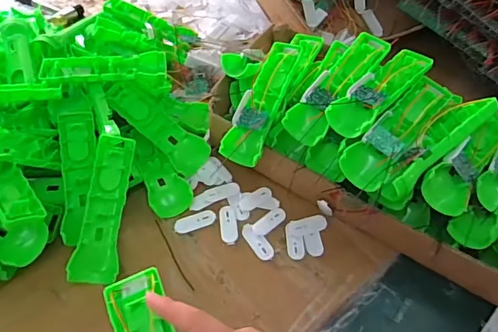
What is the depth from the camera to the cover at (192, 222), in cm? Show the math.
Opposite edges: (174, 229), (216, 215)
True size parallel to the image plane: about 5.4 cm
Size in the image = sqrt((216 - 174)^2 + (229 - 215)^2) = 44 px
Focal length: about 450 px
Depth = focal length * true size / size in the image = 450 * 5.4 / 44 = 55.2 cm
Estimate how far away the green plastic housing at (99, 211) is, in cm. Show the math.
Opposite edges: (108, 134), (89, 285)
True size parallel to the image plane: about 17.3 cm
Size in the image = sqrt((108 - 89)^2 + (285 - 134)^2) = 152 px
Depth = focal length * true size / size in the image = 450 * 17.3 / 152 = 51.2 cm
